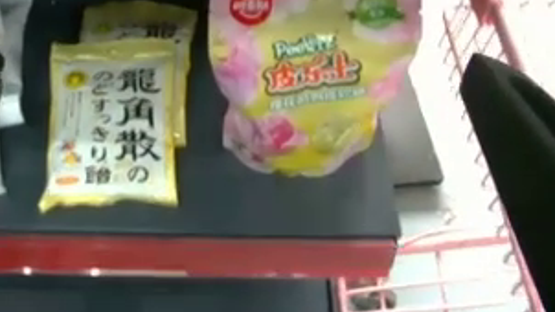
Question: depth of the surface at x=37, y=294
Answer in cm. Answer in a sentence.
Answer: Measured from the camera, the surface at x=37, y=294 is 90.4 cm away.

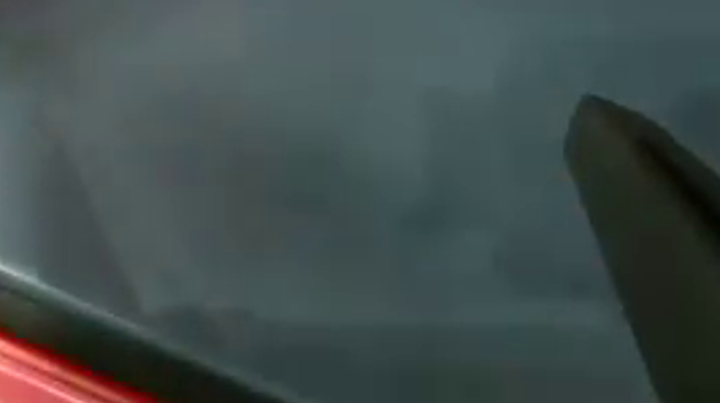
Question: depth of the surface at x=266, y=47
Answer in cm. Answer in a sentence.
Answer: Measured from the camera, the surface at x=266, y=47 is 16.0 cm away.

